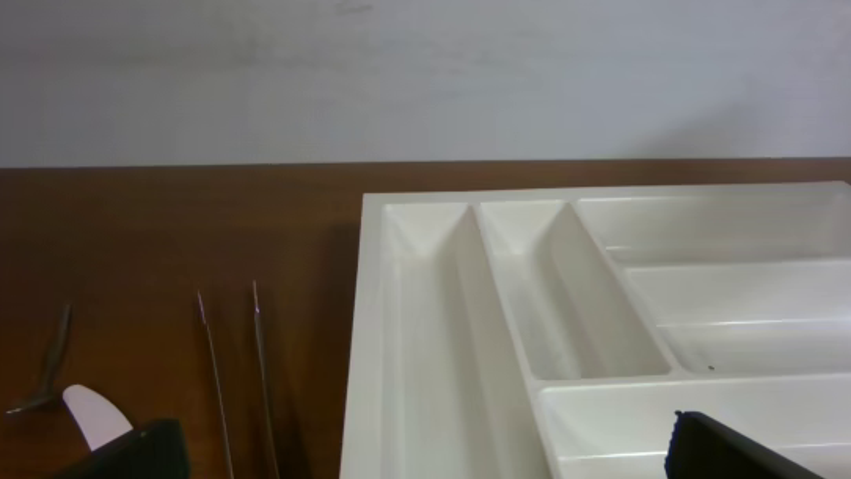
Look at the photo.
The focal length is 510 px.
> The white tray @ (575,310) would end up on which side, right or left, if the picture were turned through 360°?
Right.
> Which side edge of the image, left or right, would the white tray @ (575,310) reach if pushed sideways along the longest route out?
Left.
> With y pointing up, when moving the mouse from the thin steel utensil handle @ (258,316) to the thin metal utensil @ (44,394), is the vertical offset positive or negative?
Negative.
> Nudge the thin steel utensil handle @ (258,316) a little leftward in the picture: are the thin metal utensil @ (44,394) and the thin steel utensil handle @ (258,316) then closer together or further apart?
Closer together.
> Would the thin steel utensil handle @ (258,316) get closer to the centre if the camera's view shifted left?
Yes.
